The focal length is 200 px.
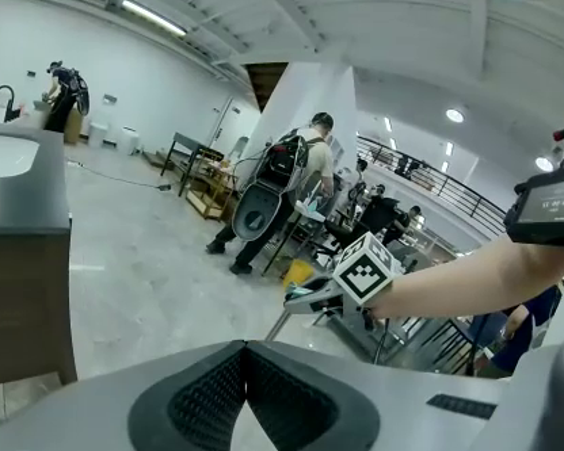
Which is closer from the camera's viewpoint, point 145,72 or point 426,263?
point 426,263

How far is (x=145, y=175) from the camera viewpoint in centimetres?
288.5

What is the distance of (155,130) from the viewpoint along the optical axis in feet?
13.054

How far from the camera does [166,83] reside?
3.638 m

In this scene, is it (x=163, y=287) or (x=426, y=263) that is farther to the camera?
(x=426, y=263)

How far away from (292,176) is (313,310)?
1.399 meters

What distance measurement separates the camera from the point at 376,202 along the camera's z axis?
8.254 ft

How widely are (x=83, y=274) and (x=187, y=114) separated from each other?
478.2 centimetres

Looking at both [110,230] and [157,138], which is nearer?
[110,230]

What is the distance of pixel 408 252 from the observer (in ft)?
7.995

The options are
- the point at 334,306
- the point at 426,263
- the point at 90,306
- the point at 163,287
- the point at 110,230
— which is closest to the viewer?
the point at 334,306

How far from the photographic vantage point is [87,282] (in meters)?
0.791

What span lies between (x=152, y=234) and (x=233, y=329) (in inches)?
43.66

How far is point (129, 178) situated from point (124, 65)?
2.775 meters

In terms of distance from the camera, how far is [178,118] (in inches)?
166.83

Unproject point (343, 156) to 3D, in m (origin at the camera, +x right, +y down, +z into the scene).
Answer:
(1.456, -1.606, 4.744)

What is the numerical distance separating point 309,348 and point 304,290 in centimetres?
132.6

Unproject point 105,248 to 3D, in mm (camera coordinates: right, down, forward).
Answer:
(-1208, 142, 1087)

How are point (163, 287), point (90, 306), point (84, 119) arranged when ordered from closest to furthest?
1. point (90, 306)
2. point (163, 287)
3. point (84, 119)

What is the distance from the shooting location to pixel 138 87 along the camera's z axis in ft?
10.736

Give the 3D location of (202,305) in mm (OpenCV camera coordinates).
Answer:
(-510, 528, 1213)

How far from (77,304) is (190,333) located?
0.623 m

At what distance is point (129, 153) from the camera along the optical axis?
3.547 metres
